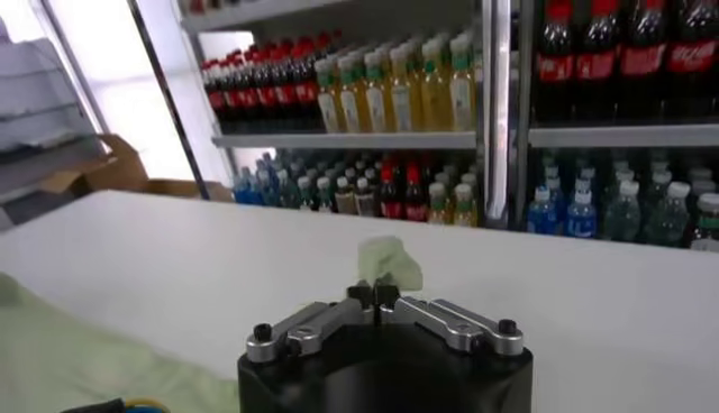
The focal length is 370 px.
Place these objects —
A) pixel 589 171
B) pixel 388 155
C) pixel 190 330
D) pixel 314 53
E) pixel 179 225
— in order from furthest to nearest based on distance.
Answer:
pixel 388 155 > pixel 314 53 > pixel 589 171 > pixel 179 225 > pixel 190 330

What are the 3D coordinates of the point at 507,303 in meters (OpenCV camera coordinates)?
(0.109, 0.071, 0.283)

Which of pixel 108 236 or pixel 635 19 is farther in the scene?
pixel 635 19

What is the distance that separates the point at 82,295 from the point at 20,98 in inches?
119.08

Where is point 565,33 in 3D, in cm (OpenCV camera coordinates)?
(38.0, -33.5, 69.6)

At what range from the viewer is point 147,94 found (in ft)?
7.488

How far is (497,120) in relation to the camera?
727mm

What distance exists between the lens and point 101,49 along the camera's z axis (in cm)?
227.6

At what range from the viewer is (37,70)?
2547 mm

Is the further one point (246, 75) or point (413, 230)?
point (246, 75)

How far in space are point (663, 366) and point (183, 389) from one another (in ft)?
1.025

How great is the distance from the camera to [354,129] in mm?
991

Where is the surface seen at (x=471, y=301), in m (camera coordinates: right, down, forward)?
(0.084, 0.071, 0.292)

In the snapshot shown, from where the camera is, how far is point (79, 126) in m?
2.712

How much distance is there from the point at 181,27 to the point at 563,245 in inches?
47.83

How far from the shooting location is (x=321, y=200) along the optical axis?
114.6cm

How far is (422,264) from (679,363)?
0.186 m

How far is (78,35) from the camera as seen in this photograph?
7.576 ft

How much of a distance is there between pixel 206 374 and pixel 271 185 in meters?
1.005

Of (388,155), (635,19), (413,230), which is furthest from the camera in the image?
(388,155)

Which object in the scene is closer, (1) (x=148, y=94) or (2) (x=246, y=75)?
(2) (x=246, y=75)

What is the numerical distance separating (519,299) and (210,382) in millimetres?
237

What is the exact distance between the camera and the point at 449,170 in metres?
1.031
